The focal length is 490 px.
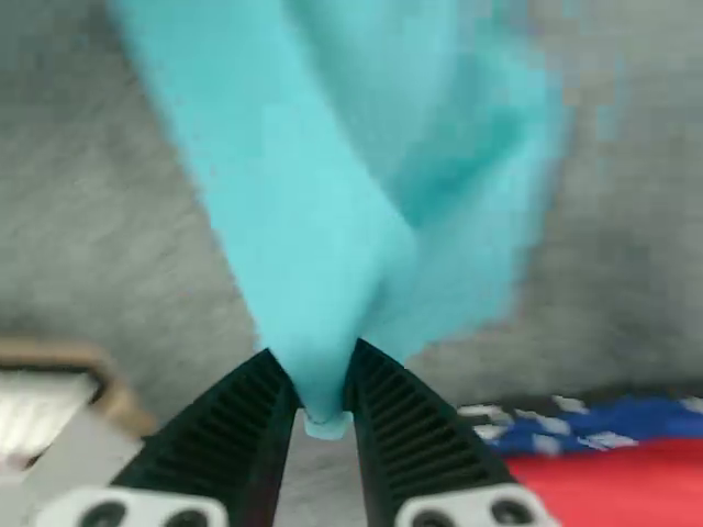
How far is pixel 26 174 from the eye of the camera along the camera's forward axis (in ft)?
0.684

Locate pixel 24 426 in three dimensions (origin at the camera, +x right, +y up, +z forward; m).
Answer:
(-0.163, -0.079, 0.239)

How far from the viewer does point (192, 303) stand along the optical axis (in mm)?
235

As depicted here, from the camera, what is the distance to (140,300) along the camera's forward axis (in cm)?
23.3

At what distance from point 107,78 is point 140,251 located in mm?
73

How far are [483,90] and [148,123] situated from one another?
5.33 inches

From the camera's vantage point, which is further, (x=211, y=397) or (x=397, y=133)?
(x=397, y=133)

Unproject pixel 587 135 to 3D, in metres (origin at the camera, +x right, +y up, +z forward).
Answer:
(0.097, 0.055, 0.214)

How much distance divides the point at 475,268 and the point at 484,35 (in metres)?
0.098

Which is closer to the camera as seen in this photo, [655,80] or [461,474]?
[461,474]

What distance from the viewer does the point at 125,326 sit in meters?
0.239

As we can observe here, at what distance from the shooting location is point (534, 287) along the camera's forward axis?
238 millimetres

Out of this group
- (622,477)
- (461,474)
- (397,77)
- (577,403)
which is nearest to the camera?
(461,474)

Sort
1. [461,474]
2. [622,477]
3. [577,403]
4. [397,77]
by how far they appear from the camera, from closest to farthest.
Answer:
[461,474] < [397,77] < [622,477] < [577,403]

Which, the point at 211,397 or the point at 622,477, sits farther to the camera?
the point at 622,477

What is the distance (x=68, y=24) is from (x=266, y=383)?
0.169 meters

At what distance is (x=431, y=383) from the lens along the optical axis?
0.845 feet

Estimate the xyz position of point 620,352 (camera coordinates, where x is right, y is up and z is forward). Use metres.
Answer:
(0.131, -0.045, 0.253)

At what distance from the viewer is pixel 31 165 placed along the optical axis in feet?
0.680

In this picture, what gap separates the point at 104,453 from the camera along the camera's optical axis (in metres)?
0.256

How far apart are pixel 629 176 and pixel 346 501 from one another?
0.749 ft

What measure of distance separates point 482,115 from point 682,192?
0.105m

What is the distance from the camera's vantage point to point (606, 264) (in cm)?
23.5
